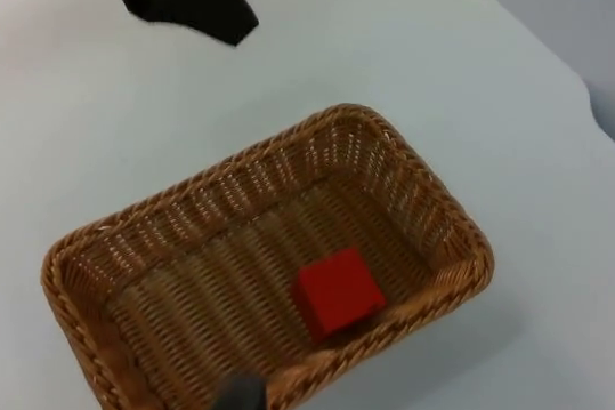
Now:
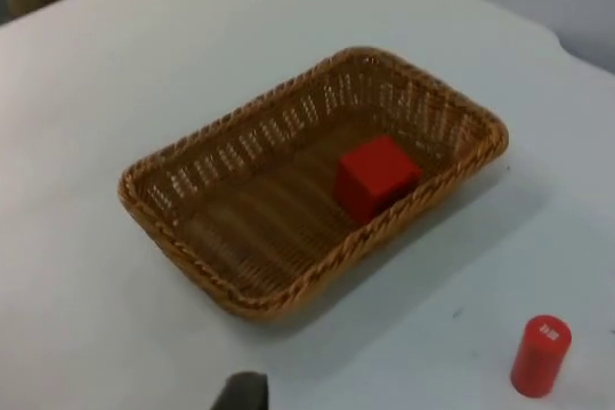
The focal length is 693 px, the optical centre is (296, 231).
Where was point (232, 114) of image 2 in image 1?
[190, 181]
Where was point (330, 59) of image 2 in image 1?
[317, 119]
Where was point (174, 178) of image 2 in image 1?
[113, 249]
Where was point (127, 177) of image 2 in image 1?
[54, 257]
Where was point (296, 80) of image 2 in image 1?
[272, 142]
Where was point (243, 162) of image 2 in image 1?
[198, 228]
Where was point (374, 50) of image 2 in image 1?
[368, 115]
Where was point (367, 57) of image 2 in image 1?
[359, 123]
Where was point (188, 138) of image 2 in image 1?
[135, 209]
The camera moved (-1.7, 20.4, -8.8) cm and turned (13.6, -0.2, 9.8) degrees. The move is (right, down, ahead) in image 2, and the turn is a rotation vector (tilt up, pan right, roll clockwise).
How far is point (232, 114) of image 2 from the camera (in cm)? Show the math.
In image 1: (190, 181)
Lens distortion: small
Without the rotation = (190, 181) rotated by (-13.6, 0.2, -9.8) degrees = (198, 365)
Shift in y = 365 - 114 = 251 px
Pixels from centre = 365 - 231 = 134 px
Depth = (focal length * move down - pixels from centre * move ahead) / shift = (693 * 20.4 - 134 * (-8.8)) / 251 = (14137.2 - (-1179.2)) / 251 = 15316.4 / 251 = 61.0 cm
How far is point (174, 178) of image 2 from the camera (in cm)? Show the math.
In image 1: (113, 249)
Lens distortion: small
Without the rotation = (113, 249) rotated by (-13.6, 0.2, -9.8) degrees = (129, 450)
Shift in y = 450 - 178 = 272 px
Pixels from centre = 450 - 231 = 219 px
Depth = (focal length * move down - pixels from centre * move ahead) / shift = (693 * 20.4 - 219 * (-8.8)) / 272 = (14137.2 - (-1927.2)) / 272 = 16064.4 / 272 = 59.1 cm
